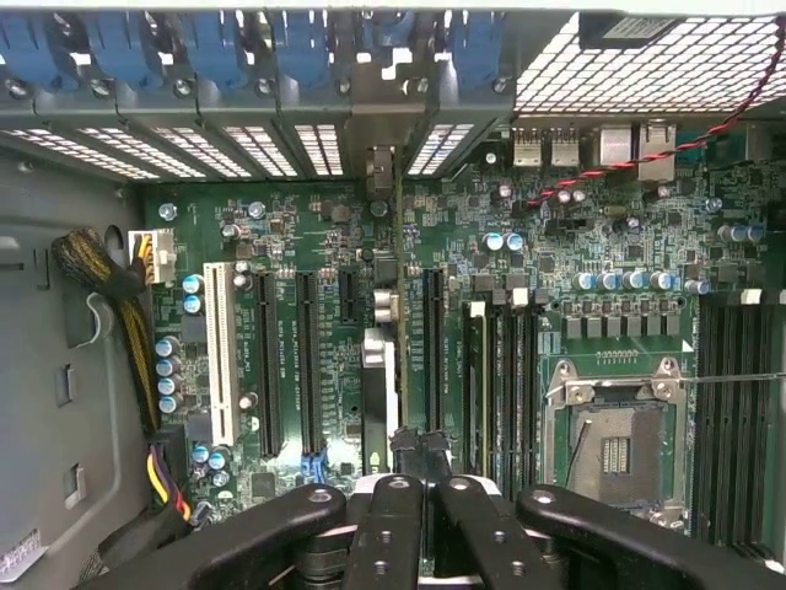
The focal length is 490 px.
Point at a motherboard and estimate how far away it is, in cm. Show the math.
Pixel: (528, 331)
Opposite edges: (156, 335), (701, 345)
Size in pixels = sqrt((701 - 156)**2 + (345 - 335)**2) = 545 px
True size ~ 27.6 cm
Depth = focal length * true size / size in pixels = 490 * 27.6 / 545 = 24.8 cm
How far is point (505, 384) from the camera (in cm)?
24.3
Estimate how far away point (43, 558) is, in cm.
16.1
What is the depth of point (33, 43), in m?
0.11
